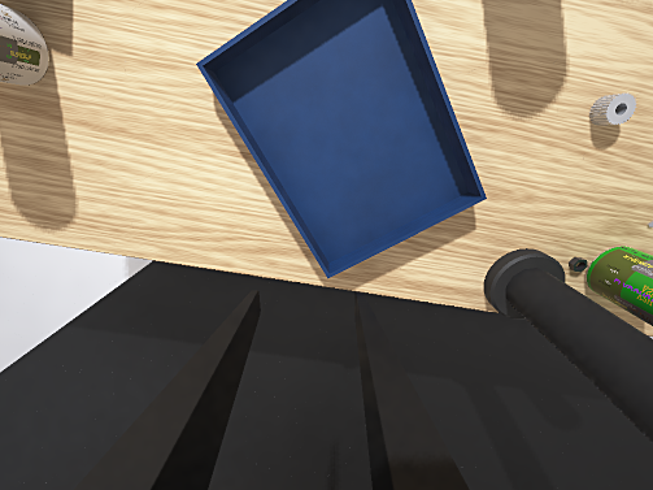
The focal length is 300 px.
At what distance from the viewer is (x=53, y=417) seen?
499 millimetres

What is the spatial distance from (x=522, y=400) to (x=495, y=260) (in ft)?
1.814

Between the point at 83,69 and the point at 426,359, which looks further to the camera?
the point at 426,359

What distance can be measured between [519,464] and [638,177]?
0.532 m

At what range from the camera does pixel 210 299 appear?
35.15 inches

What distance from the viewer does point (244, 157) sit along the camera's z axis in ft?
1.099

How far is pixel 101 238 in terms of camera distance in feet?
1.205

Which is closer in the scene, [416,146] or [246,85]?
[246,85]

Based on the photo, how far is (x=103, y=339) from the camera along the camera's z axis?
0.676m

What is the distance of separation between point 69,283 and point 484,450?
54.38 inches

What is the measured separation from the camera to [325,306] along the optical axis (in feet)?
3.173

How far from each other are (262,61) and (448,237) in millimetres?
280

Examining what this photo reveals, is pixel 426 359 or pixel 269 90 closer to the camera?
pixel 269 90

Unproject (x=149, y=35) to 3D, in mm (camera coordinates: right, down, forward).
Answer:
(-172, -205, 296)

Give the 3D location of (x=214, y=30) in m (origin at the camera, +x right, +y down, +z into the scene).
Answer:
(-0.108, -0.209, 0.294)

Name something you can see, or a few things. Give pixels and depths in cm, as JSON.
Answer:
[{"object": "tray", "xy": [347, 121], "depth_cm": 31.9}, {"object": "nut", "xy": [579, 267], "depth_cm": 37.6}, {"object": "gear", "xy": [613, 109], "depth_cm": 29.9}]

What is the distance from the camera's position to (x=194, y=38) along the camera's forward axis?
29.6 cm

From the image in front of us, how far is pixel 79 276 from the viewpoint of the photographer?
3.626ft
